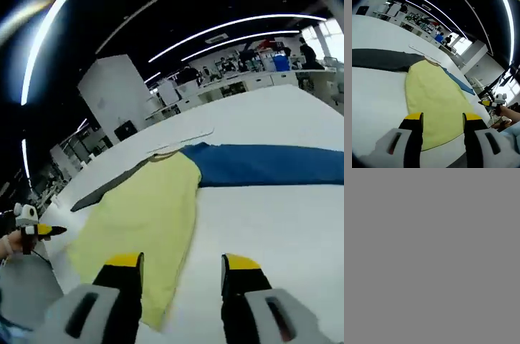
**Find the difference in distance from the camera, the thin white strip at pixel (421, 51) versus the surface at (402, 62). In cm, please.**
23.3

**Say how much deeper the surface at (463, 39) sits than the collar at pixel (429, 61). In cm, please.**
462.0

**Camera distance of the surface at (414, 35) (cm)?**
76.7

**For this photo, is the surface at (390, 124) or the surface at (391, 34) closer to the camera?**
surface at (390, 124)

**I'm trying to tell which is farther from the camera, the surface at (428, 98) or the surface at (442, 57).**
surface at (442, 57)

